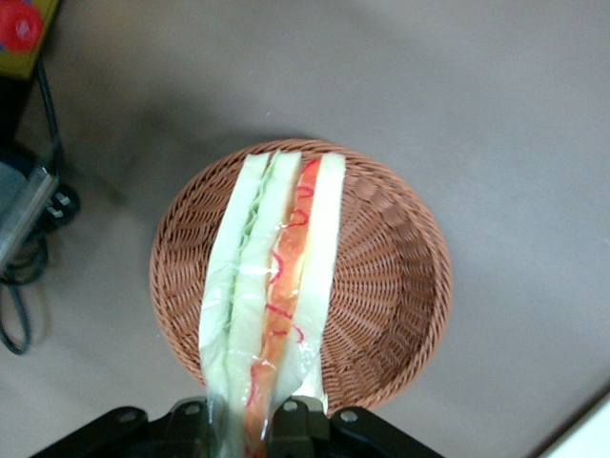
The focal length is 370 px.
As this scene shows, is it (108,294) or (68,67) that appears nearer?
(68,67)

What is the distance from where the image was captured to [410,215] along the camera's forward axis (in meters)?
0.33

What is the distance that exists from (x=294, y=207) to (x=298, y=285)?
35mm

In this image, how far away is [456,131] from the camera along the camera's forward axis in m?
0.36

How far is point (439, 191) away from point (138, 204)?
0.32 metres

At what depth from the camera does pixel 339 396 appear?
398 millimetres

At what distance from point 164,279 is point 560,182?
1.341 ft

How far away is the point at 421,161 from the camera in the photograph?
37.2 cm

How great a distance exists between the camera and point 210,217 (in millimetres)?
379

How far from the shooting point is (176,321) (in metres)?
0.39

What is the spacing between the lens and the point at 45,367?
46.4 centimetres

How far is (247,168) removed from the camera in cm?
17.0

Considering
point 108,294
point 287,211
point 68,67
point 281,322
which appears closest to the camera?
point 281,322

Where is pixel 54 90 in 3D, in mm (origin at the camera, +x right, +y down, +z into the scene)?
(-262, -149, 380)

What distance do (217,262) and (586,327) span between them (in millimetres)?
439

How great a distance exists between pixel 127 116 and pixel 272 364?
13.91 inches

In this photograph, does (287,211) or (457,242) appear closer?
(287,211)

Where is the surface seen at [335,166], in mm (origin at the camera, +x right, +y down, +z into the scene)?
(13, -31, 169)

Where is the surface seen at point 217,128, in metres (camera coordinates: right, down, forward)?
(-0.092, -0.108, 0.378)

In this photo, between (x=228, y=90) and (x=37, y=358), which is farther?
(x=37, y=358)

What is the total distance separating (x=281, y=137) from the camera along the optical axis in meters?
0.38

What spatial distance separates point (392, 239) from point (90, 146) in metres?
0.34

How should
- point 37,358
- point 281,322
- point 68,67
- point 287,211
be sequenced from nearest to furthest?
point 281,322, point 287,211, point 68,67, point 37,358
